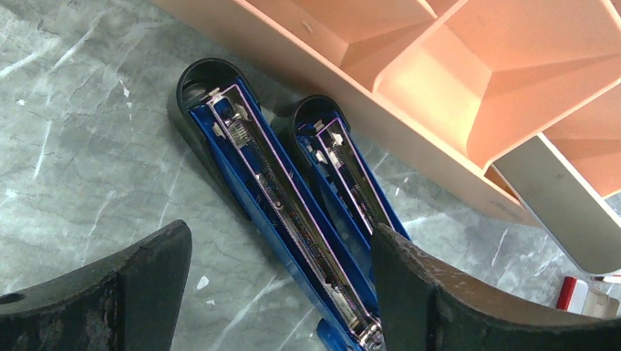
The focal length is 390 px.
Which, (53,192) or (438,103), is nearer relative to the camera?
(53,192)

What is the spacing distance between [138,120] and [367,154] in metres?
0.11

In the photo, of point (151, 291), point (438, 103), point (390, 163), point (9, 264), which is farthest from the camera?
point (390, 163)

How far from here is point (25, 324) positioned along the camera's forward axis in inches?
2.20

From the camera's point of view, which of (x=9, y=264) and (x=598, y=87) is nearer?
(x=9, y=264)

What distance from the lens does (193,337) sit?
0.549 ft

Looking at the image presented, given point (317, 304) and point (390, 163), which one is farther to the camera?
point (390, 163)

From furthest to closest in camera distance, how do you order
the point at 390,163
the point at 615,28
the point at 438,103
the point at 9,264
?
the point at 390,163
the point at 438,103
the point at 615,28
the point at 9,264

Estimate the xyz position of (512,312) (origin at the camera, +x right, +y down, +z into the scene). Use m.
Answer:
(0.036, 0.024, 0.070)

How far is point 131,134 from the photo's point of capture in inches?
5.80

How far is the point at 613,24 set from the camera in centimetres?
15.3

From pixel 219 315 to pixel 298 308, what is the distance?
1.63 inches

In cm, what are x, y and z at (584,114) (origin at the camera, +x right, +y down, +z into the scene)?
(15.0, -3.4, 22.1)

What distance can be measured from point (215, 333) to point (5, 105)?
0.12m

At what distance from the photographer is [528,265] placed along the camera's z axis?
0.995ft

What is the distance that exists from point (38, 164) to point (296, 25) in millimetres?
112

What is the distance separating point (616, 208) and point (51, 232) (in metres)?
0.45

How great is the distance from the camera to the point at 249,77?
170 millimetres

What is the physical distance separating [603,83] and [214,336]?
19.7cm

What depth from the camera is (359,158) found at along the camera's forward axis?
17.3 centimetres

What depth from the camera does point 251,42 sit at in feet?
0.48

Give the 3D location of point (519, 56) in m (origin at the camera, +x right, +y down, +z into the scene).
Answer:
(0.100, -0.057, 0.193)

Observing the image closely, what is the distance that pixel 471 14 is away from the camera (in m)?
0.18
